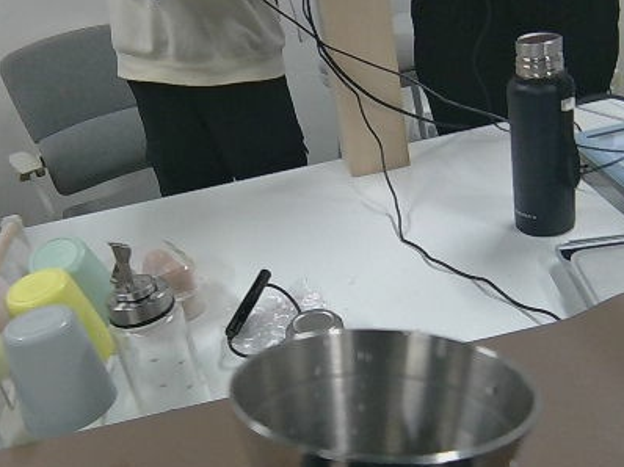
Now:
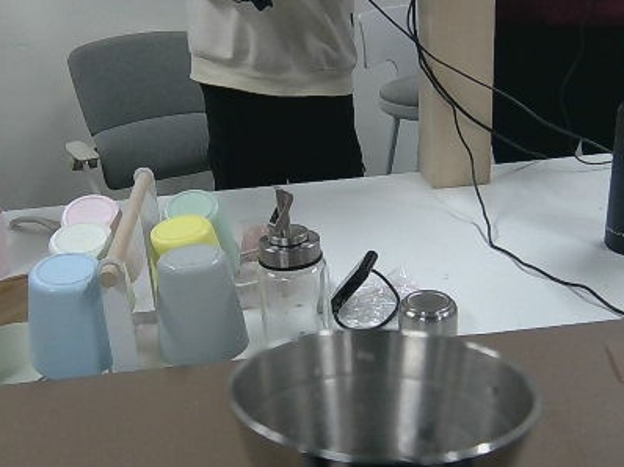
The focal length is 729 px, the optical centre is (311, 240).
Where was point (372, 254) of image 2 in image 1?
[265, 273]
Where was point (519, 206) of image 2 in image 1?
[436, 188]
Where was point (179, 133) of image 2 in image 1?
[126, 130]
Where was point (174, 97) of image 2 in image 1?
[116, 93]
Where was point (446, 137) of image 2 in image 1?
[355, 124]
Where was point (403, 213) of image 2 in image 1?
[319, 210]
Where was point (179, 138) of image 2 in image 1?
[126, 135]
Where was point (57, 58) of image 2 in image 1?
out of view
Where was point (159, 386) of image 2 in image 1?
out of view
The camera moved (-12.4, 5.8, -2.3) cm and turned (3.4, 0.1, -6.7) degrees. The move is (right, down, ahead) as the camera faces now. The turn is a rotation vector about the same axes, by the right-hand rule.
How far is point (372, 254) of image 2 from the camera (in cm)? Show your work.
Match in image 1: (265, 273)
Lens distortion: small
Without the rotation = (265, 273) rotated by (-3.4, -0.1, 6.7) degrees = (257, 311)
Disparity in x = 257 - 372 = -115 px
Pixels from centre = 257 - 311 = -54 px
Depth = (focal length * move right - pixels from centre * move ahead) / disparity = (729 * (-12.4) - (-54) * (-2.3)) / (-115) = (-9039.6 - 124.2) / (-115) = -9163.8 / (-115) = 79.7 cm
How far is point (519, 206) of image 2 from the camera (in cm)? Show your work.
Match in image 1: (436, 188)
Lens distortion: small
Without the rotation = (436, 188) rotated by (-3.4, -0.1, 6.7) degrees = (437, 246)
Disparity in x = 437 - 519 = -82 px
Pixels from centre = 437 - 311 = 126 px
Depth = (focal length * move right - pixels from centre * move ahead) / disparity = (729 * (-12.4) - 126 * (-2.3)) / (-82) = (-9039.6 - (-289.8)) / (-82) = -8749.8 / (-82) = 106.7 cm
